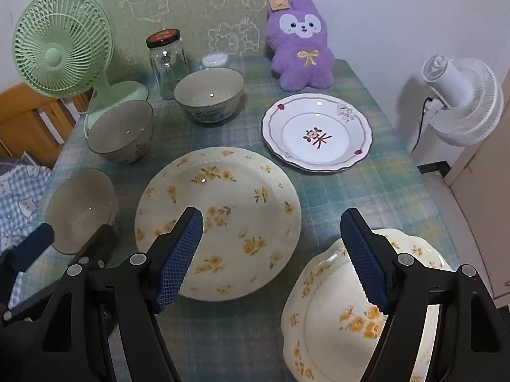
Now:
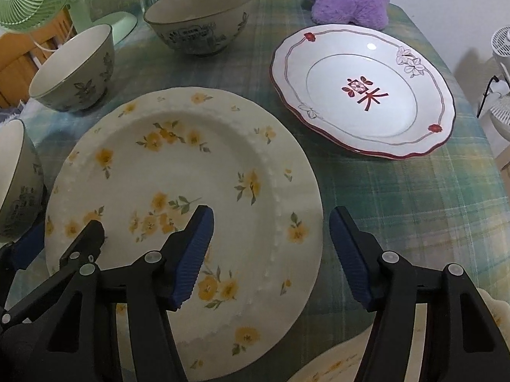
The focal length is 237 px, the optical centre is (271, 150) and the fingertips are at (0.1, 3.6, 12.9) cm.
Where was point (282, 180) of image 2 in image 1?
[278, 189]
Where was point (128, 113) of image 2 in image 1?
[183, 164]
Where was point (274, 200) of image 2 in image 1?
[276, 200]
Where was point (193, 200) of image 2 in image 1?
[231, 207]
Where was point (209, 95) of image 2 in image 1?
[231, 151]
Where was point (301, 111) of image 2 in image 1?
[282, 154]
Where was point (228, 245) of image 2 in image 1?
[255, 225]
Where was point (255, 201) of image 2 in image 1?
[266, 202]
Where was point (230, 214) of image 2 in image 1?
[252, 210]
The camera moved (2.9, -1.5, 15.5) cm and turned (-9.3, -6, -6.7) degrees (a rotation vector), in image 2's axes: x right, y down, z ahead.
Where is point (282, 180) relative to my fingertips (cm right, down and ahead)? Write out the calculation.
In image 1: (278, 189)
Lens distortion: small
With the camera's turn undone = (278, 189) rotated by (9.3, 6, 6.7) degrees = (300, 152)
Shift in y = 152 - 180 = -28 px
Pixels from centre = 152 - 150 = 2 px
Depth = (focal length * move down - pixels from centre * move ahead) / shift = (237 * (-1.5) - 2 * 15.5) / (-28) = (-355.5 - 31) / (-28) = -386.5 / (-28) = 13.8 cm
Right of the camera = (x - centre x) * depth / focal length = (282 - 271) * 13.8 / 237 = 0.6 cm
Down from the camera = (y - centre y) * depth / focal length = (180 - 150) * 13.8 / 237 = 1.7 cm
From the fingertips = (right, down, depth) - fingertips = (0.6, 1.7, 13.8) - (0.1, 3.6, 12.9) = (0.5, -1.9, 0.9) cm
If I closed now, would that point be between the fingertips? maybe
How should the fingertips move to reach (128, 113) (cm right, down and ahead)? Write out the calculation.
In image 1: (183, 164)
Lens distortion: too large to triangulate
Estimated depth ≈ 16.6 cm
Right of the camera ≈ -11.6 cm
Down from the camera ≈ -2.9 cm
From the fingertips = (right, down, depth) - fingertips = (-11.6, -2.9, 16.6) - (0.1, 3.6, 12.9) = (-11.7, -6.5, 3.7) cm
If I closed now, would that point be between the fingertips? no
